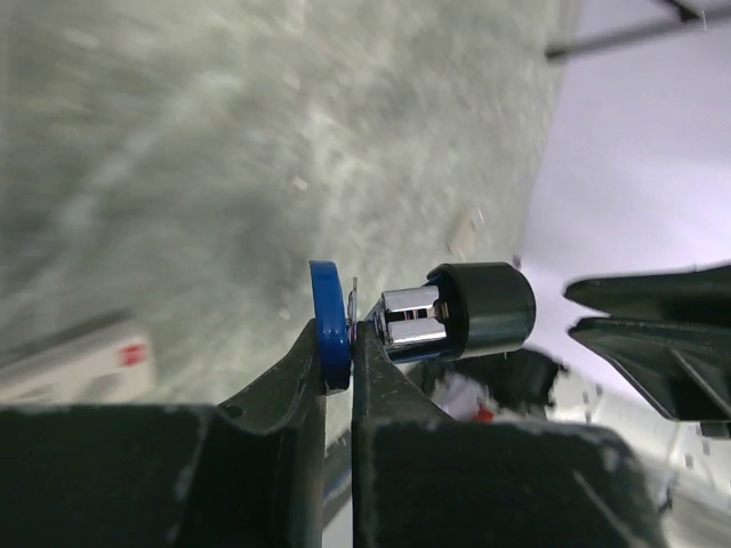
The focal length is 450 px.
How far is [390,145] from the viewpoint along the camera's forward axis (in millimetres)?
324

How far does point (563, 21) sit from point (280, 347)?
57.1cm

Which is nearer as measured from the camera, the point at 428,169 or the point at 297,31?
the point at 297,31

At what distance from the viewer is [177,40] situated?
0.170m

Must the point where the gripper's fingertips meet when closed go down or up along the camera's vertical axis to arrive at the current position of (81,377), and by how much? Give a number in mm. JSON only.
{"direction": "down", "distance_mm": 20}

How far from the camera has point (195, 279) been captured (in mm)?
217

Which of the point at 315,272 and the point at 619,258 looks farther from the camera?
the point at 619,258

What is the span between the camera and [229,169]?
0.211m

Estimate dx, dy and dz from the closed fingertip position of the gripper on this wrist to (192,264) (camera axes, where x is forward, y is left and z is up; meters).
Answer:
(0.064, 0.076, 0.024)

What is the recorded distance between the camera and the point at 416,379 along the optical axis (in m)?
0.554

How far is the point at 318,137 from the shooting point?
0.842ft

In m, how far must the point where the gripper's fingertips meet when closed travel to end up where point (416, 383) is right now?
0.428

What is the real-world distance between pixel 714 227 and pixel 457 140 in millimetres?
505

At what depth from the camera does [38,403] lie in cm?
15.7

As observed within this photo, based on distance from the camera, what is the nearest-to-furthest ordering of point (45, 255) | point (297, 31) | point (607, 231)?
point (45, 255) < point (297, 31) < point (607, 231)

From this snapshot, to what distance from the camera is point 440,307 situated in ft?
0.412

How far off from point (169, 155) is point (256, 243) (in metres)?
0.072

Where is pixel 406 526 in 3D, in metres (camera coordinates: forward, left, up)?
(0.029, -0.003, -0.016)

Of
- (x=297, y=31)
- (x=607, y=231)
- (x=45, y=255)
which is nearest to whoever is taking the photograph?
(x=45, y=255)

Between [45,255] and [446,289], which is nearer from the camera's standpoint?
[446,289]

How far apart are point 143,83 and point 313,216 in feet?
0.424

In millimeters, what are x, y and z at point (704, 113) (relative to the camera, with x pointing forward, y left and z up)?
(626, -482, 231)

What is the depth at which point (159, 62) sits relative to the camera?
6.57 inches

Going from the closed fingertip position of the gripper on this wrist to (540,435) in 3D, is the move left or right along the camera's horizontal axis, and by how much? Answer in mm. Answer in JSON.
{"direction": "right", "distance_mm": 19}

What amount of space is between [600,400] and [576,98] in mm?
468

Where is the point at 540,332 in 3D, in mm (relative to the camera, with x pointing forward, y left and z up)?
(883, -350, -111)

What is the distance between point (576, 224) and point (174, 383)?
730mm
